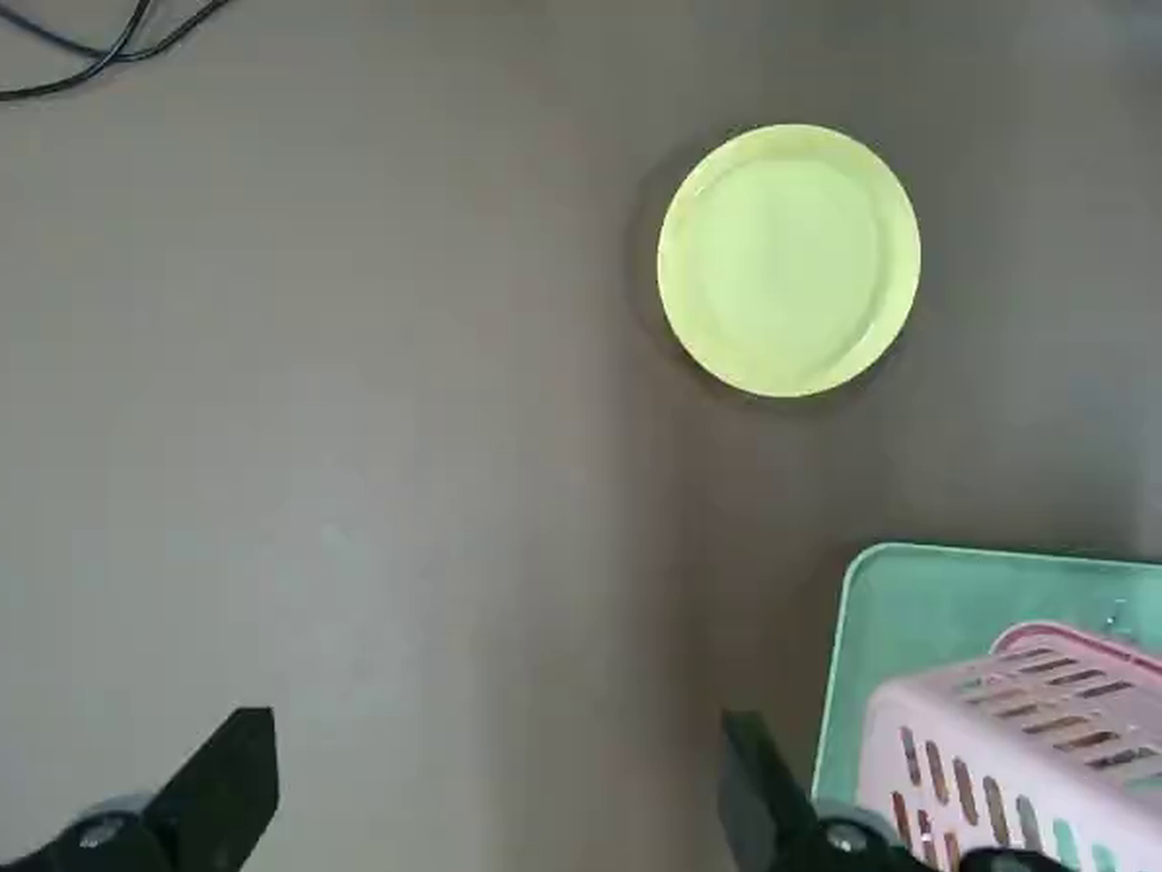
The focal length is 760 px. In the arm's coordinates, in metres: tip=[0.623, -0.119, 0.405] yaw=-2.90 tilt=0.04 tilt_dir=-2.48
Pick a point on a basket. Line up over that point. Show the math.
Basket: pixel (1026, 744)
Going straight down, the gripper lands at: (518, 486)
Gap right in the image ≈ 0.208 m
Gap up in the image ≈ -0.075 m
Image right, in the arm's axes = (cos(yaw), sin(yaw)) = (cos(-2.90), sin(-2.90)) = (-0.971, -0.239)
Image up, in the arm's axes = (-sin(yaw), cos(yaw)) = (0.239, -0.971)
Move = gap right * image right + gap up * image up = 0.208 * (-0.971, -0.239) + (-0.075) * (0.239, -0.971) = (-0.220, 0.023) m
Goal = tip + move = (0.623, -0.119) + (-0.220, 0.023) = (0.403, -0.096) m
Length of the move = sqrt((-0.220)^2 + 0.023^2) = 0.221 m
Already lined up (within 0.02 m)? 0.221 >= 0.02, so no
